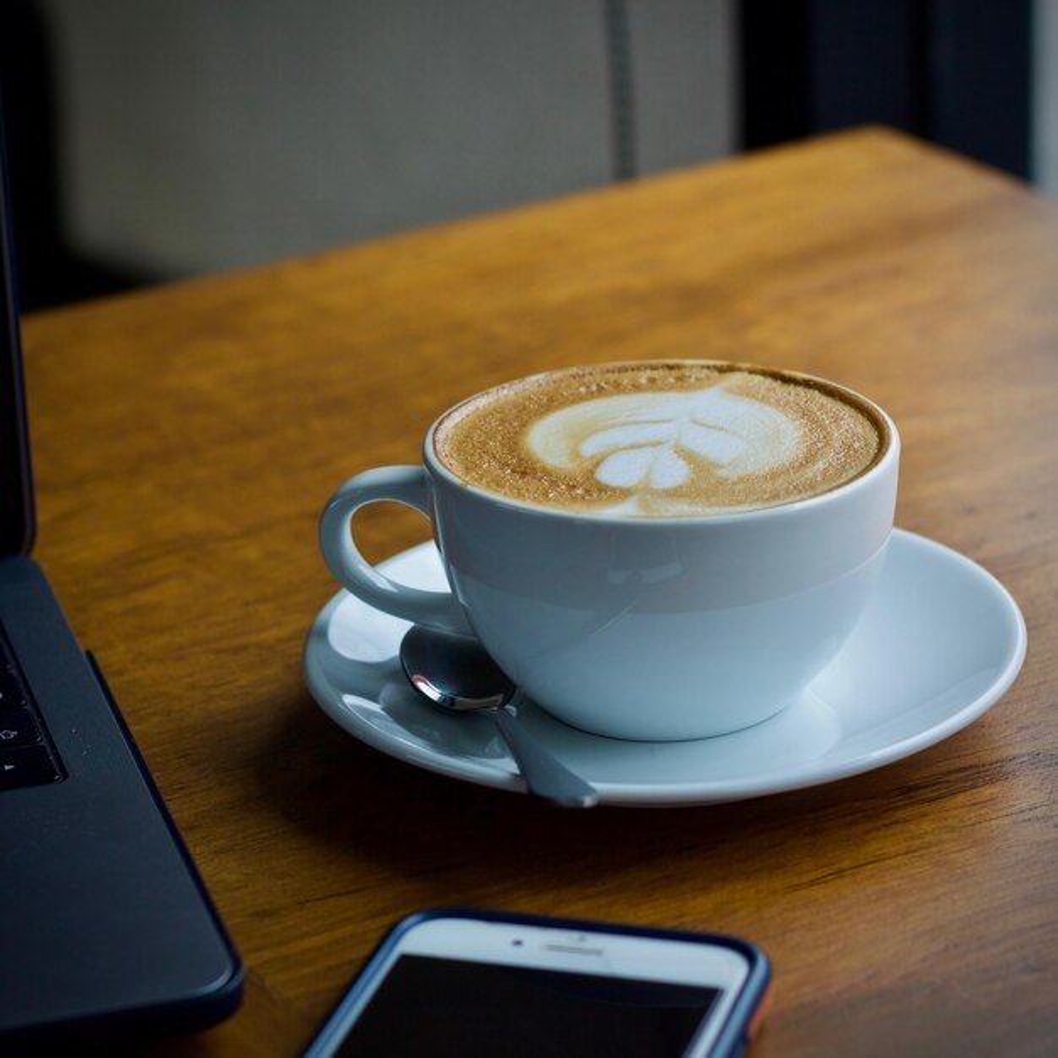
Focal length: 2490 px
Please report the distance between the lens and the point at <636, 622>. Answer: roughly 50.2 cm
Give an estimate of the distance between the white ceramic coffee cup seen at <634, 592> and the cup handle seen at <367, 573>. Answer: roughly 8.0 cm
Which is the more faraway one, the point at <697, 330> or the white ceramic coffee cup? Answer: the point at <697, 330>
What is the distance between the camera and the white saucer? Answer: roughly 51.6 cm
